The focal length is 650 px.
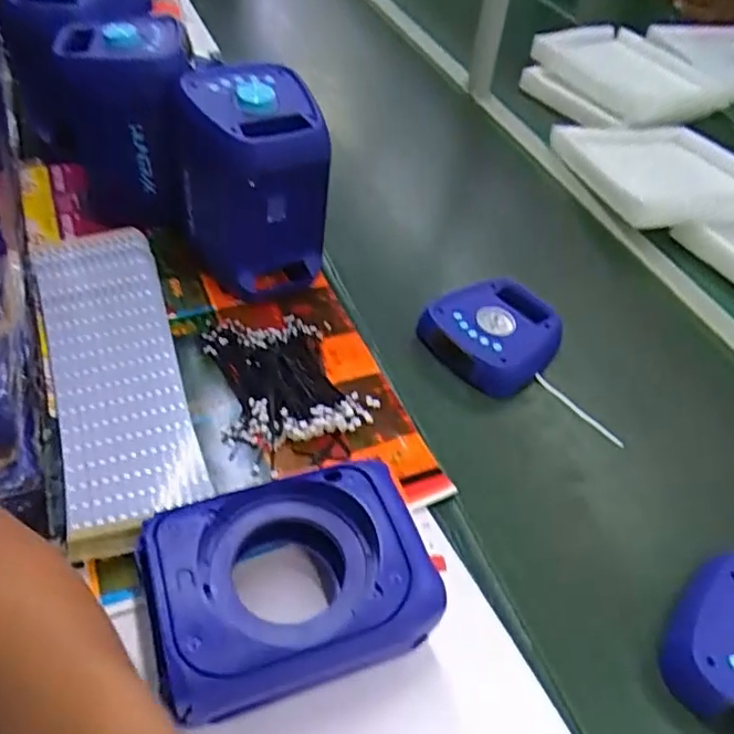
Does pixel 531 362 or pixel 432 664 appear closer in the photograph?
pixel 432 664

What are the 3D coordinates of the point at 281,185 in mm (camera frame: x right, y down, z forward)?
(-95, -202, 724)

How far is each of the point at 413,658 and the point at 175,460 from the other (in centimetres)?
29.9

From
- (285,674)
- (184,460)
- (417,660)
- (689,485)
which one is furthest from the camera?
(689,485)

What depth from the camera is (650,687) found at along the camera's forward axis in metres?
0.613

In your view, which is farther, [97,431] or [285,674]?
[97,431]

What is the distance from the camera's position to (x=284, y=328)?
2.606ft

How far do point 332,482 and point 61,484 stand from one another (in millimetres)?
273

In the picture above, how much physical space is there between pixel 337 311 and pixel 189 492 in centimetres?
30.4

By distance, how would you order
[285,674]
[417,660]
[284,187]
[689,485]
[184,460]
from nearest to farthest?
[285,674], [417,660], [184,460], [284,187], [689,485]

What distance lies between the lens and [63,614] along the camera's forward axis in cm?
28.6

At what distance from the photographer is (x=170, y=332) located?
2.586 ft

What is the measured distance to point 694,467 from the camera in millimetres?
892

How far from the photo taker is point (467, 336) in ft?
2.682

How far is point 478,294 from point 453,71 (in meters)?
0.477

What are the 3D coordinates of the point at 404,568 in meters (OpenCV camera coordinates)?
(0.030, 0.165, 0.532)

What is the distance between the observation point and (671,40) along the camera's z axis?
1329 mm

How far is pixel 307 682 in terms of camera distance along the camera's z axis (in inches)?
19.49

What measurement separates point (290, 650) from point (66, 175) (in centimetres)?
77.2

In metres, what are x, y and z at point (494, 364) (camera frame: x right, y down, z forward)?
(0.152, -0.003, 0.774)

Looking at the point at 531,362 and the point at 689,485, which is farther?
the point at 689,485

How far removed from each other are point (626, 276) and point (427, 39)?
0.553m

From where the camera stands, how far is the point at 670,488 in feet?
2.963
